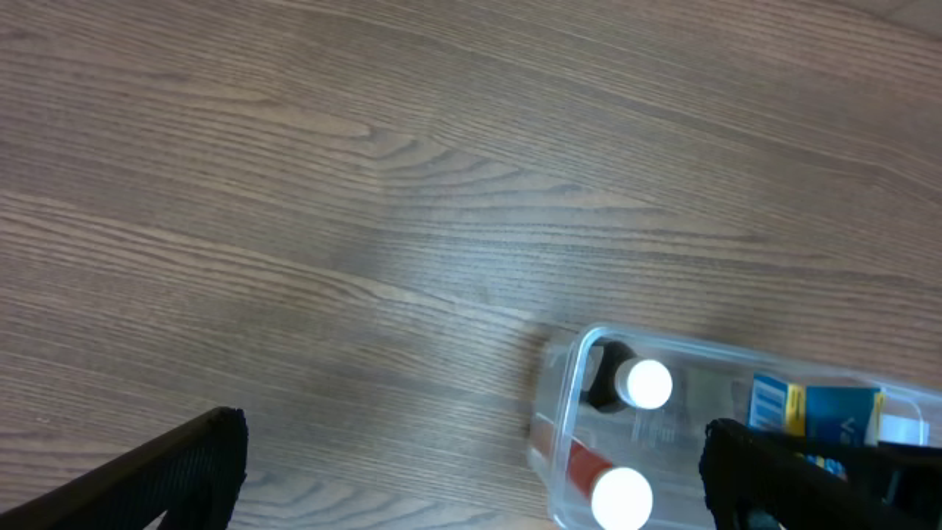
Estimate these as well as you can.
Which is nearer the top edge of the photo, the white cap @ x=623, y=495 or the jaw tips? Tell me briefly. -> The jaw tips are nearer the top of the photo than the white cap @ x=623, y=495.
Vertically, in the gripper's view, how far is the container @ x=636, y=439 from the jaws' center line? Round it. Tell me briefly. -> That's 24 cm down, gripper frame.
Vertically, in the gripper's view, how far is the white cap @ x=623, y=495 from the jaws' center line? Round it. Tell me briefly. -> That's 15 cm down, gripper frame.
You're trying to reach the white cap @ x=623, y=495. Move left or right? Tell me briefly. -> Right, no doubt.
